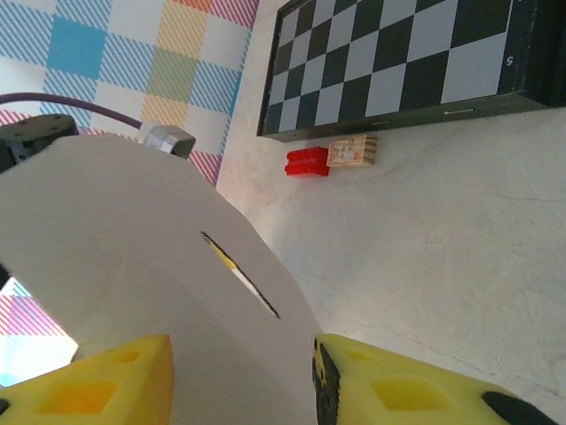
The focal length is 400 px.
**If the little red block located at (x=306, y=161) slid a bit rightward in the camera's view, would the room between it and the gripper become smaller or larger?**
larger

**Which side edge of the image, left or right, would the white paper box located at (x=98, y=222) reach if pushed sideways along the longest route out?**
right

